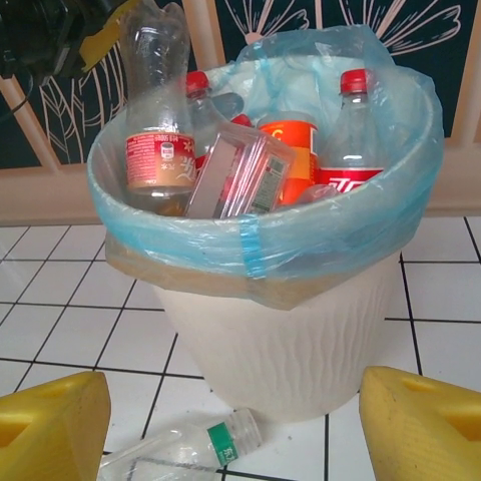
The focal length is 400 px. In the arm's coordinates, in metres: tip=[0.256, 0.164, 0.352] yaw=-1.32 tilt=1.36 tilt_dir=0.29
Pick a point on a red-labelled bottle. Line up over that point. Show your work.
Red-labelled bottle: at (348, 130)
Spot straight below the gripper: below the picture
Gap right in the picture: about 0.094 m
Gap up in the picture: about 0.288 m
Picture right, in the arm's axes = (cos(yaw), sin(yaw)) = (cos(-1.32), sin(-1.32)) = (0.248, -0.969)
Picture up, in the arm's axes = (-sin(yaw), cos(yaw)) = (0.969, 0.248)
Move = gap right * picture right + gap up * picture up = 0.094 * (0.248, -0.969) + 0.288 * (0.969, 0.248) = (0.302, -0.020) m
New position = tip + move = (0.256, 0.164) + (0.302, -0.020) = (0.558, 0.144) m
Length of the move = sqrt(0.302^2 + (-0.020)^2) = 0.303 m
Lined up already (within 0.02 m)? 0.303 >= 0.02, so no
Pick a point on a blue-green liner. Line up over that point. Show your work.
Blue-green liner: at (345, 235)
Spot straight below the gripper: below the picture
Gap right in the picture: about 0.053 m
Gap up in the picture: about 0.123 m
Picture right, in the arm's axes = (cos(yaw), sin(yaw)) = (cos(-1.32), sin(-1.32)) = (0.248, -0.969)
Picture up, in the arm's axes = (-sin(yaw), cos(yaw)) = (0.969, 0.248)
Move = gap right * picture right + gap up * picture up = 0.053 * (0.248, -0.969) + 0.123 * (0.969, 0.248) = (0.132, -0.021) m
New position = tip + move = (0.256, 0.164) + (0.132, -0.021) = (0.388, 0.143) m
Length of the move = sqrt(0.132^2 + (-0.021)^2) = 0.134 m
Lined up already (within 0.02 m)? 0.134 >= 0.02, so no
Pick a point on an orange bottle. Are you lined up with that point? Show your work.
Orange bottle: at (290, 140)
Spot straight below the gripper: below the picture
Gap right in the picture: about 0.041 m
Gap up in the picture: about 0.272 m
Picture right, in the arm's axes = (cos(yaw), sin(yaw)) = (cos(-1.32), sin(-1.32)) = (0.248, -0.969)
Picture up, in the arm's axes = (-sin(yaw), cos(yaw)) = (0.969, 0.248)
Move = gap right * picture right + gap up * picture up = 0.041 * (0.248, -0.969) + 0.272 * (0.969, 0.248) = (0.274, 0.028) m
New position = tip + move = (0.256, 0.164) + (0.274, 0.028) = (0.530, 0.192) m
Length of the move = sqrt(0.274^2 + 0.028^2) = 0.275 m
Lined up (within 0.02 m)? 0.275 >= 0.02, so no
